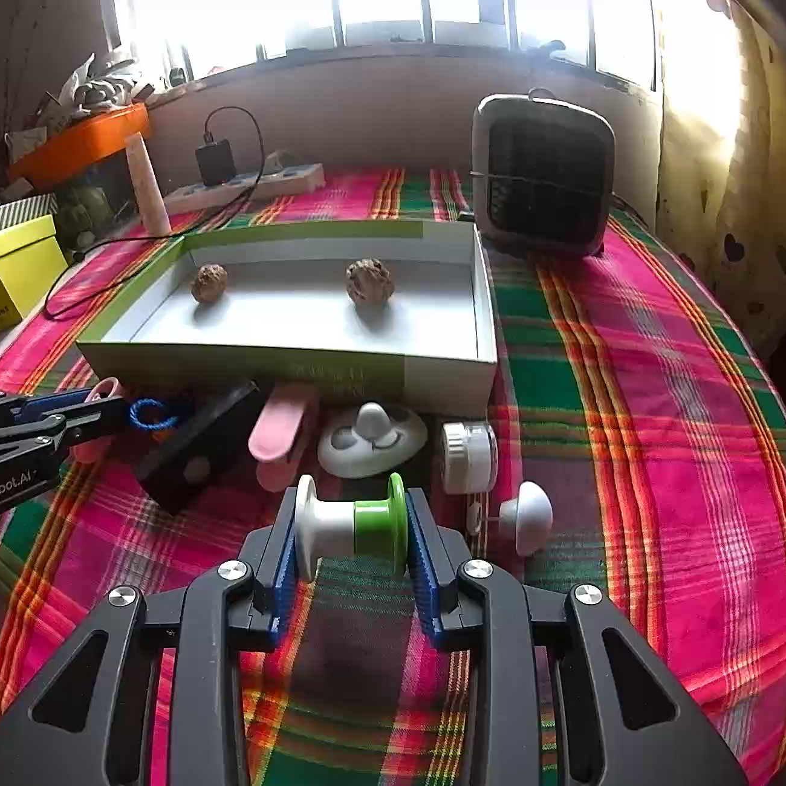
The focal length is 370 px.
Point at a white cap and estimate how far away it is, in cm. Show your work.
Position in the image: (465, 456)
Opposite edges: (468, 421), (470, 495)
Apparent size = √((470 - 468)² + (495 - 421)²) = 74 px
Physical size ≈ 2.7 cm
Distance from the camera = focal length · physical size / apparent size = 370 · 2.7 / 74 = 13.5 cm
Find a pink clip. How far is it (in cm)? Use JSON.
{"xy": [280, 429], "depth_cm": 14.3}
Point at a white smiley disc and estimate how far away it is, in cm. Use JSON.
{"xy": [371, 438], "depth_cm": 13.8}
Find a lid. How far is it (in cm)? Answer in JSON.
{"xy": [353, 369], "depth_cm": 15.5}
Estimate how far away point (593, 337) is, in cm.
19.2
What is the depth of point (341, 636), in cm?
11.0
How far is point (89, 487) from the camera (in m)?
0.160
